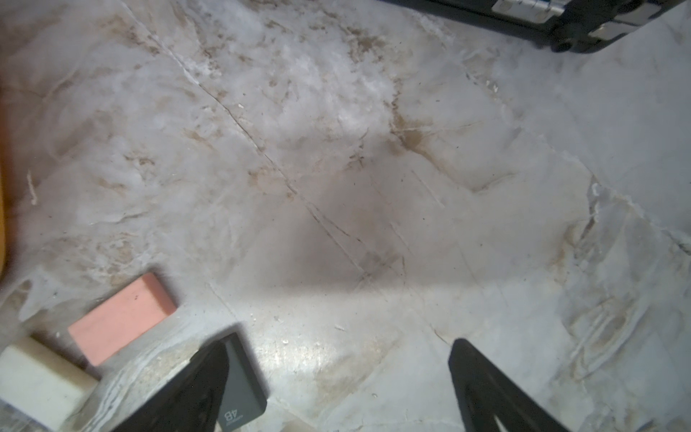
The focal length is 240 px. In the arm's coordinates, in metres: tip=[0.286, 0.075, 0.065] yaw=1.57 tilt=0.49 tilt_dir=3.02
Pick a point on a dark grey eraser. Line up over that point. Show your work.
Dark grey eraser: at (239, 392)
Where the gripper would land: (335, 305)
Gap right in the image ≈ -0.053 m
Gap up in the image ≈ -0.040 m
Image right, in the arm's axes = (cos(yaw), sin(yaw)) = (cos(1.57), sin(1.57)) = (0.001, 1.000)
Image up, in the arm's axes = (-sin(yaw), cos(yaw)) = (-1.000, 0.001)
Move = gap right × image right + gap up × image up = -0.053 × (0.001, 1.000) + (-0.040) × (-1.000, 0.001) = (0.040, -0.053) m
Goal = tip + move = (0.286, 0.075) + (0.040, -0.053) = (0.326, 0.022) m
Length of the move = √(0.040² + (-0.053)²) = 0.066 m
Lined up to begin with (within 0.02 m)? 0.066 ≥ 0.02, so no
